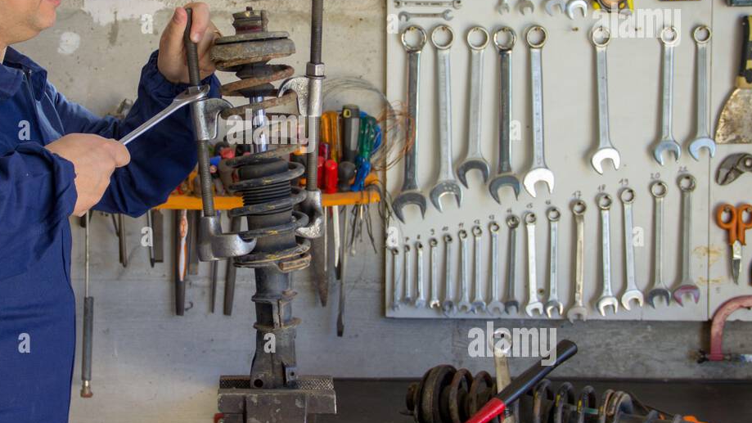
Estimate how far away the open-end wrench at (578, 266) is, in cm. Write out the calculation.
Opposite edges: (576, 197), (576, 320)
True size across the view: about 34.8 cm
Apparent size = 320 - 197 = 123 px
Focal length: about 1010 px
Depth = focal length * true size / apparent size = 1010 * 34.8 / 123 = 285.8 cm
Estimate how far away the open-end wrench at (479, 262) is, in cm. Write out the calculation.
Opposite edges: (478, 224), (478, 313)
True size across the view: about 25.2 cm
Apparent size = 313 - 224 = 89 px
Depth = focal length * true size / apparent size = 1010 * 25.2 / 89 = 286.0 cm
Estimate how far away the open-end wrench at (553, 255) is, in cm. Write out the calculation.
Opposite edges: (554, 206), (553, 318)
True size across the view: about 31.9 cm
Apparent size = sqrt((554 - 553)^2 + (318 - 206)^2) = 112 px
Depth = focal length * true size / apparent size = 1010 * 31.9 / 112 = 287.7 cm
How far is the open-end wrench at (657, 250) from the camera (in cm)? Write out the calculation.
Opposite edges: (658, 178), (657, 305)
True size across the view: about 35.7 cm
Apparent size = sqrt((658 - 657)^2 + (305 - 178)^2) = 127 px
Depth = focal length * true size / apparent size = 1010 * 35.7 / 127 = 283.9 cm
